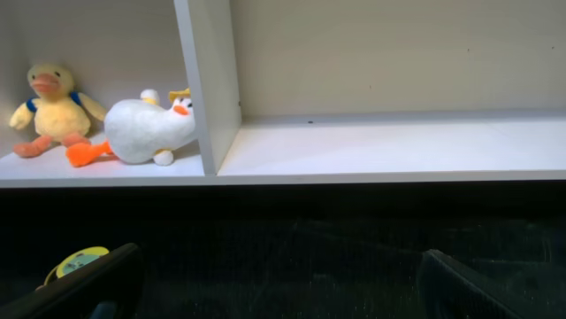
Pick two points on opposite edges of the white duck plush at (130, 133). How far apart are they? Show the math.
Real size ≈ 7.4 cm
Opposite edges: (130, 100), (131, 163)
Size in pixels = sqrt((131 - 130)^2 + (163 - 100)^2) = 63 px
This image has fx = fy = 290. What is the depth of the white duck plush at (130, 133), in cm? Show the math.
Depth = focal length * real size / size in pixels = 290 * 7.4 / 63 = 34.1 cm
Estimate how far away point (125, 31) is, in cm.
41.8
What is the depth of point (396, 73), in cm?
45.0
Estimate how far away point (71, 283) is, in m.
0.067
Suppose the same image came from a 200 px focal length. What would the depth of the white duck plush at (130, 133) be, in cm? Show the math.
Depth = focal length * real size / size in pixels = 200 * 7.4 / 63 = 23.5 cm
